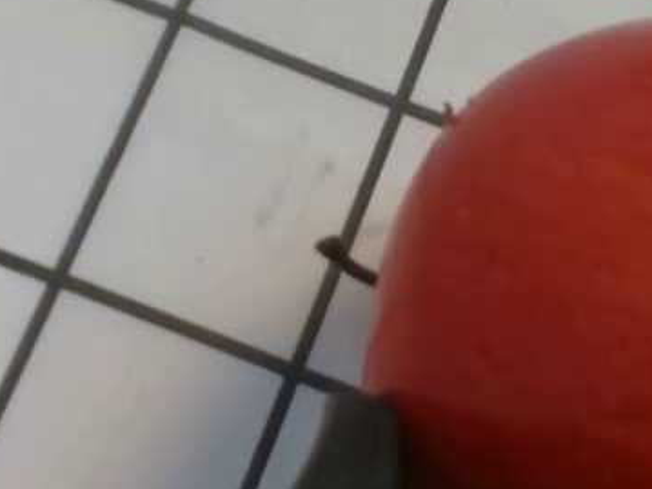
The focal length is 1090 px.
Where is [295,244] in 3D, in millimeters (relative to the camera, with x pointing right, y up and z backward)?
(-4, 0, -155)

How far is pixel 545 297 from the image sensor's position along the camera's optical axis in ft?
0.31

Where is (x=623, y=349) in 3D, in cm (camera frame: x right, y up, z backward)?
(2.5, -0.9, -9.1)

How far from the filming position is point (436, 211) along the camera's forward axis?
10.9 centimetres

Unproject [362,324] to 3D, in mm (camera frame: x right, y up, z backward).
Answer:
(5, -11, -154)

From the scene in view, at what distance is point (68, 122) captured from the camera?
0.513ft

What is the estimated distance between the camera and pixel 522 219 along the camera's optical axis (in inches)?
3.90

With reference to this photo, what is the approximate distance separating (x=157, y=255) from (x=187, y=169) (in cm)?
1.3

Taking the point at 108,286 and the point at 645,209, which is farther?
the point at 108,286

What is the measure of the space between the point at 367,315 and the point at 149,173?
0.04m

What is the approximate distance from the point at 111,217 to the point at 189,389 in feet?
0.09

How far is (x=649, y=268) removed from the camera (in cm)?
9.2

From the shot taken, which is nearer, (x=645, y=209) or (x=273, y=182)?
(x=645, y=209)

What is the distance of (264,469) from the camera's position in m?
0.15

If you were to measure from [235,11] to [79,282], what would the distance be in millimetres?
46

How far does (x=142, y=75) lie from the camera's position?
15.9 cm

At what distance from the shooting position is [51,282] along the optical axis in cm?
15.3

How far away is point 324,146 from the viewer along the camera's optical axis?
158 millimetres

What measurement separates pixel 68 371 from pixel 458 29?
75 mm

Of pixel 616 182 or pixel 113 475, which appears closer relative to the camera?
pixel 616 182

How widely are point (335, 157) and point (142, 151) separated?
28 mm
